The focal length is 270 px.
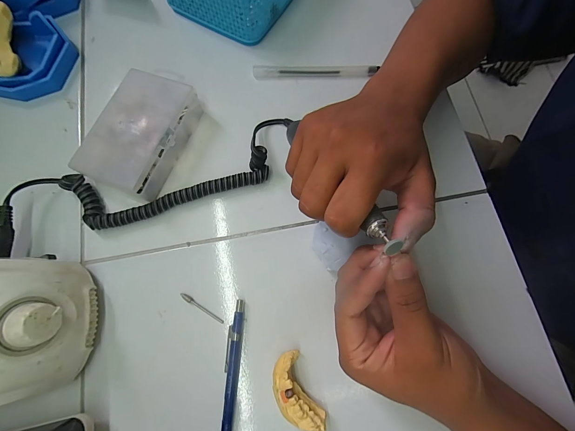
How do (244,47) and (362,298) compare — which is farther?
(244,47)

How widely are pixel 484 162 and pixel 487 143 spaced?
70 millimetres

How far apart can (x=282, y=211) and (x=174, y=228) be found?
0.106 meters

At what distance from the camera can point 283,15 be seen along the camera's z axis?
12.96 inches

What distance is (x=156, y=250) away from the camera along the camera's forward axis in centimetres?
25.7

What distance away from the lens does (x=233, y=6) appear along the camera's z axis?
27.7cm

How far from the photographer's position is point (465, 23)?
247 millimetres

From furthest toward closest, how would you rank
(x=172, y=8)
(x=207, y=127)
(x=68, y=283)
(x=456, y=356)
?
(x=172, y=8)
(x=207, y=127)
(x=68, y=283)
(x=456, y=356)

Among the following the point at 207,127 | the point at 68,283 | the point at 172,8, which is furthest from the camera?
the point at 172,8

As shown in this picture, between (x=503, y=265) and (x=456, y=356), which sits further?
(x=503, y=265)

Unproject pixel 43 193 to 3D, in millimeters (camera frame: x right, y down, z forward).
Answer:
(-237, -21, 266)

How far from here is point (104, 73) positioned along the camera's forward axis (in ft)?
1.004

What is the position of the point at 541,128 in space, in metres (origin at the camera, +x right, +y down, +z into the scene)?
(0.256, -0.088, 0.276)

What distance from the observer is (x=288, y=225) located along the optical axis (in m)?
0.266

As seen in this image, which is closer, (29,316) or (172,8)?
(29,316)

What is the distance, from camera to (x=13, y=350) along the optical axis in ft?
0.588

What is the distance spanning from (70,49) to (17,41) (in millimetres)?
56

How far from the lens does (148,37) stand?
31.3cm

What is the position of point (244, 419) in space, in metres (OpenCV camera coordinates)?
(-0.035, 0.166, 0.222)

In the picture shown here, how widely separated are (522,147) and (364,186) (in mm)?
251

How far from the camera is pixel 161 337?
0.236 metres

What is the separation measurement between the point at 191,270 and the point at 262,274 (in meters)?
0.065

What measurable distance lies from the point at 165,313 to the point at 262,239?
10.7 cm
